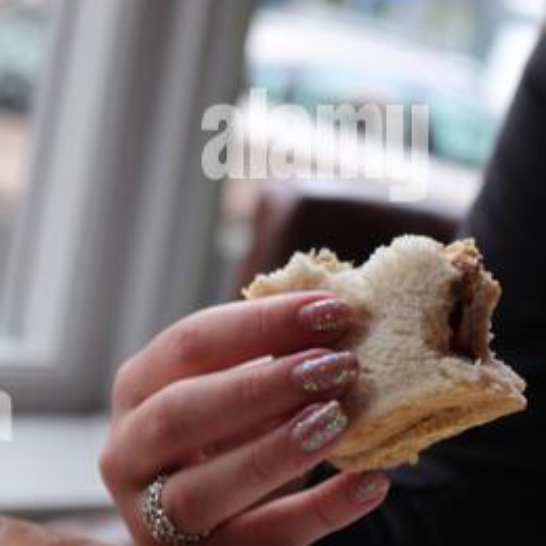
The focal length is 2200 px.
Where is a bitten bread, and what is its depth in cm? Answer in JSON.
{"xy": [410, 345], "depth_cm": 63.2}
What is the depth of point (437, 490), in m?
0.874
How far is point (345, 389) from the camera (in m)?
0.640
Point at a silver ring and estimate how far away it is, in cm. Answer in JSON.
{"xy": [162, 519], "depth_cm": 70.2}
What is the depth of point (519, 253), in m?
0.941
